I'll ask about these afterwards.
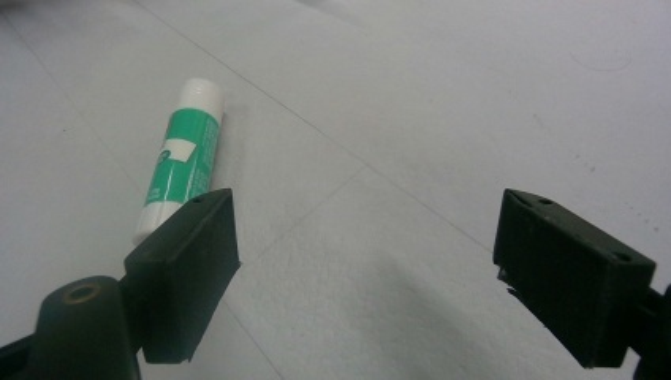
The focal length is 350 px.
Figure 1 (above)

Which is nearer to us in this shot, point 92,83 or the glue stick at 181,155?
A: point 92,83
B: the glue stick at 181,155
B
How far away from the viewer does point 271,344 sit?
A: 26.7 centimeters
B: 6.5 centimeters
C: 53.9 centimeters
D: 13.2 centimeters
D
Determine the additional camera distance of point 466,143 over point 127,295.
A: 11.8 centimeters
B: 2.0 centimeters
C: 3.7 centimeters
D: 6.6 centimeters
A
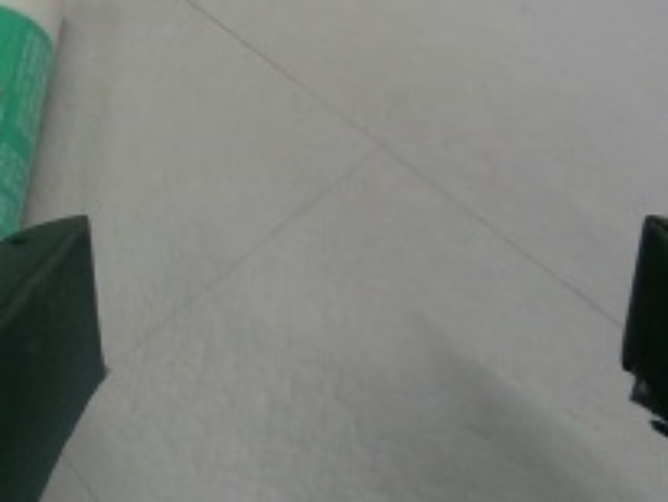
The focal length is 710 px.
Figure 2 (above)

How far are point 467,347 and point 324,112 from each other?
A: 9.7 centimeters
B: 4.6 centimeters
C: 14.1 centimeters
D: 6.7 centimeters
D
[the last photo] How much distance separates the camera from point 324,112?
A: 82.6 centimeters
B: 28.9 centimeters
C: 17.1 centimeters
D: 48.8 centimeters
C
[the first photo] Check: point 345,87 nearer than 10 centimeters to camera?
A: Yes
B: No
B
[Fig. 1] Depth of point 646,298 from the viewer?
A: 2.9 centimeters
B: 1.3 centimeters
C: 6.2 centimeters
C
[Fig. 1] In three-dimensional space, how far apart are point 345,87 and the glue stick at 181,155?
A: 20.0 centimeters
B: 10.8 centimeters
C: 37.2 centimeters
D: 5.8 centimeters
B
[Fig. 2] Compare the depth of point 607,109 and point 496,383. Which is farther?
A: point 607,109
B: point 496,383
A
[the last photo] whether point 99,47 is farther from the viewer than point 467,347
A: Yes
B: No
A
